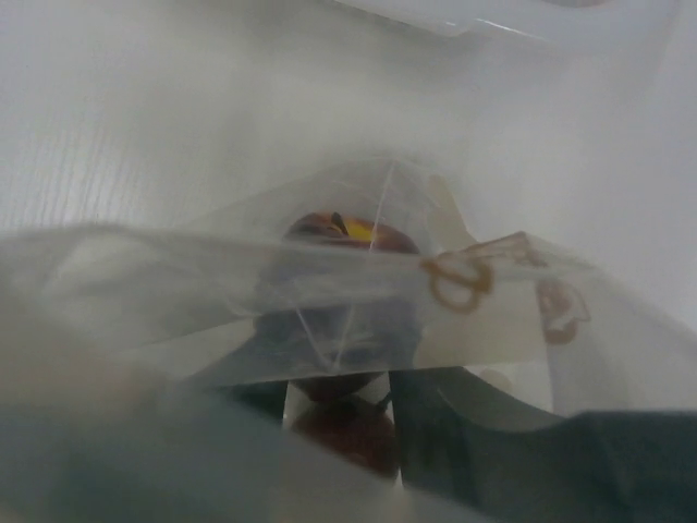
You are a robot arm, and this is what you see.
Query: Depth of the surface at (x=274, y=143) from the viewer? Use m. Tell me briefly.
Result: The surface at (x=274, y=143) sits about 0.224 metres away.
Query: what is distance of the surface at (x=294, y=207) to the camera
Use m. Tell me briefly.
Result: 0.227 metres, roughly.
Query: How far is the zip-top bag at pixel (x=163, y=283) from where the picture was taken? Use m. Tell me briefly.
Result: Maybe 0.225 metres.
